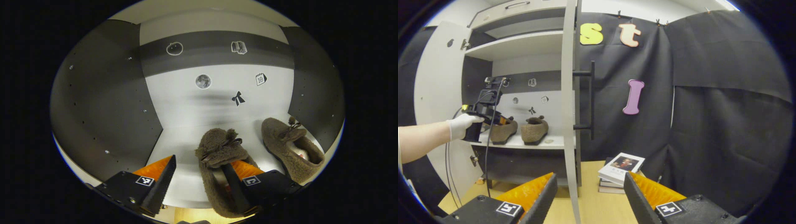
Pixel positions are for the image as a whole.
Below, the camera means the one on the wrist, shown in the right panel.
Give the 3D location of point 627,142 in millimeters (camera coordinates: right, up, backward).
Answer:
(240, -266, -1026)

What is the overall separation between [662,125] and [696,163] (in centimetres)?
45.4

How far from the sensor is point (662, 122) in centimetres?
100.4

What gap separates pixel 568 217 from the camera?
0.365 m

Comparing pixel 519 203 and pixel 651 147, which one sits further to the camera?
pixel 651 147

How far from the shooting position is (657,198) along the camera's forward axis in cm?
7.9

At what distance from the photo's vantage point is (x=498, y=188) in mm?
450

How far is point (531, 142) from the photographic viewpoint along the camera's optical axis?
1.438 ft

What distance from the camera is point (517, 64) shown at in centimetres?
63.3

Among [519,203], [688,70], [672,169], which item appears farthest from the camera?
[672,169]

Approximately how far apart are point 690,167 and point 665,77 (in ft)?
2.566

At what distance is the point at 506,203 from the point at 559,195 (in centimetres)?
59.0

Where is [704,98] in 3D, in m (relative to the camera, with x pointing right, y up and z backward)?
(0.681, 0.112, -0.659)

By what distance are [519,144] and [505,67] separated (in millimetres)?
528

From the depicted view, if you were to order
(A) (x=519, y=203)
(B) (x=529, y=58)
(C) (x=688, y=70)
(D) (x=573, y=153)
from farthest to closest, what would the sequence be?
(C) (x=688, y=70), (B) (x=529, y=58), (D) (x=573, y=153), (A) (x=519, y=203)

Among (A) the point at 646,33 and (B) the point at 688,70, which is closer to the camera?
(B) the point at 688,70

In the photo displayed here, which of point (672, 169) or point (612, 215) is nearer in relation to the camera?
point (612, 215)

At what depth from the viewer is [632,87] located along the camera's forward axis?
0.974 metres

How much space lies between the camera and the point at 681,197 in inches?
2.83

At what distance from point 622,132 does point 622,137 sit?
0.043m

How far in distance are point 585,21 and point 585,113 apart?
2.864 ft

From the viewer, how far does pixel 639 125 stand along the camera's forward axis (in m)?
1.013

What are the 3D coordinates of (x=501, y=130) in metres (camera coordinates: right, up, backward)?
(-0.346, -0.067, -0.402)
